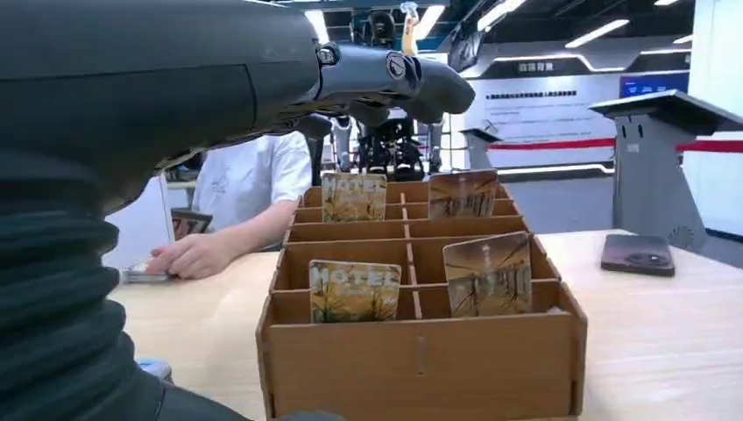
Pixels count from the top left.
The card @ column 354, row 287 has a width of 2.2 inches.
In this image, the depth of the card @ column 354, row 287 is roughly 9.3 inches.
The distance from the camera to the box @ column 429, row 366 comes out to 9.5 inches.
